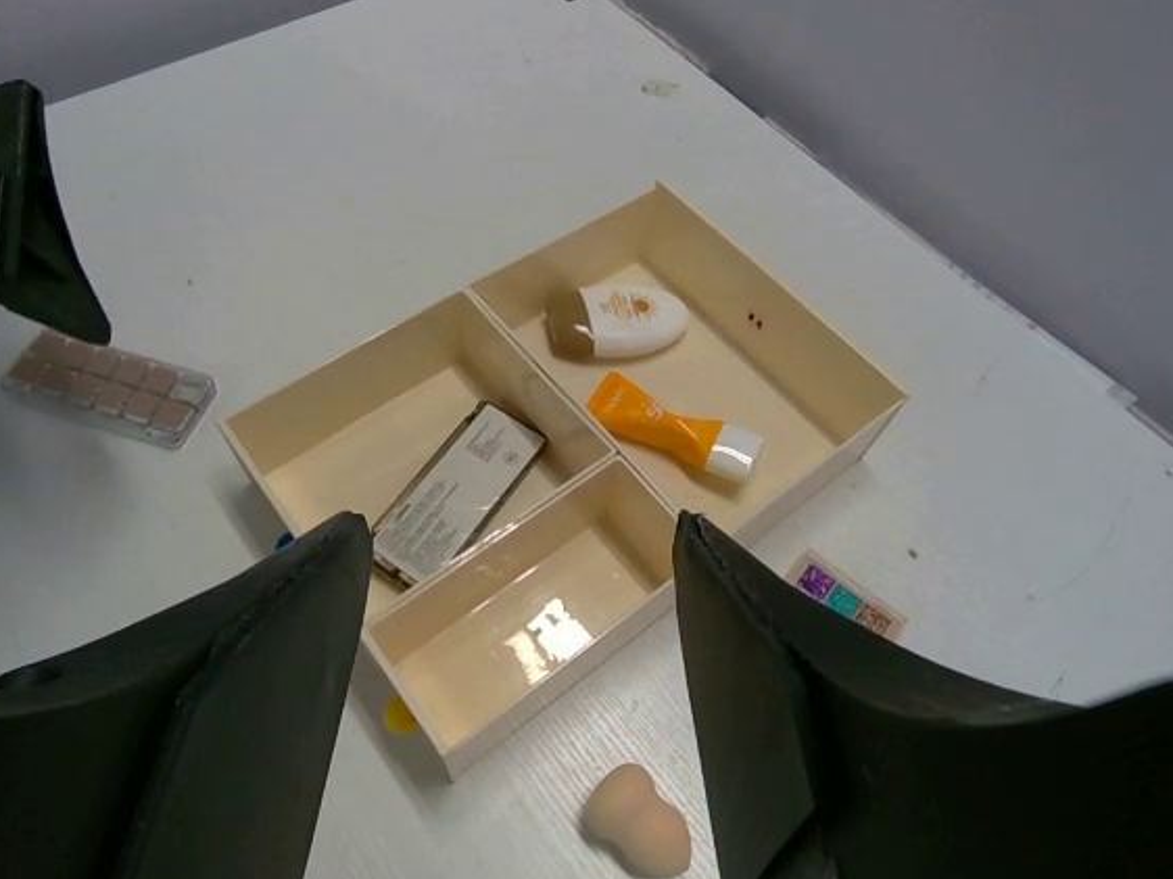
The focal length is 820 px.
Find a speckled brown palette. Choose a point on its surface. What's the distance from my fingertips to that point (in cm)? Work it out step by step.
Where the fingertips would meet: pixel (521, 533), depth ≈ 14.9 cm
Speckled brown palette: pixel (149, 399), depth ≈ 52.3 cm
Forward = object depth − fingertip depth = 52.3 − 14.9 = 37.4 cm
Right of the fingertips ≈ -25.5 cm
Down from the fingertips ≈ -4.4 cm
Distance = √(forward² + right² + down²) = √(37.4² + (-25.5)² + (-4.4)²) = 45.5 cm
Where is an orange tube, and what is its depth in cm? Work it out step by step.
Position in the image: (710, 445)
Edges: (595, 394), (753, 465)
Size in the image = √((753 − 595)² + (465 − 394)²) = 173 px
Actual size ≈ 11.1 cm
Depth = focal length × actual size / size in the image = 820 × 11.1 / 173 = 52.6 cm
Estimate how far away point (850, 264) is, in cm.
63.6
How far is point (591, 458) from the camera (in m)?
0.479
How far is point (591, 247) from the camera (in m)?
0.565
